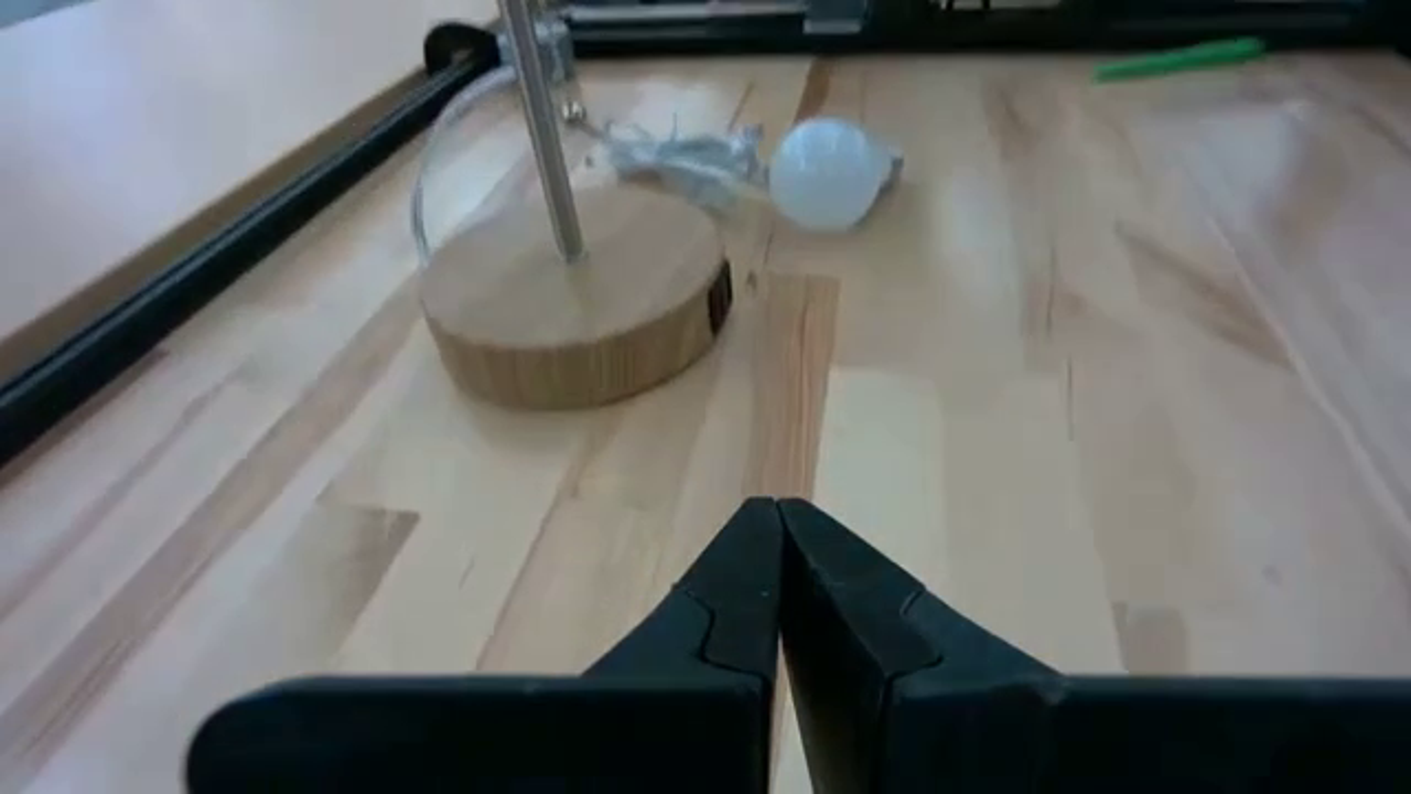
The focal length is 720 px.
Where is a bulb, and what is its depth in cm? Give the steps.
Position in the image: (827, 170)
Edge pixels: (791, 222), (858, 129)
Span in the image = √((858 − 791)² + (222 − 129)²) = 115 px
Real span ≈ 5.8 cm
Distance = focal length × real span ÷ span in the image = 720 × 5.8 ÷ 115 = 36.3 cm
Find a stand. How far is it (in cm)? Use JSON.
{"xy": [578, 309], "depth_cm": 29.7}
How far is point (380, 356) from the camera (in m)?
0.34
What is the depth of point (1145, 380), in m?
0.29
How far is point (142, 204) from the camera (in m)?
0.47
